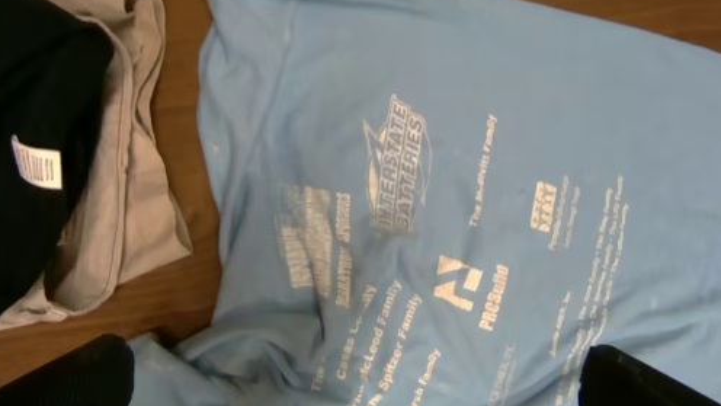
1. Which direction, right or left, would a robot push the sky-blue T-shirt @ (x=518, y=179) to get it to the black garment @ (x=0, y=61)?
left
2. Please state whether the sky-blue T-shirt @ (x=518, y=179) is down or up from the black garment @ (x=0, y=61) in the image frame.
down
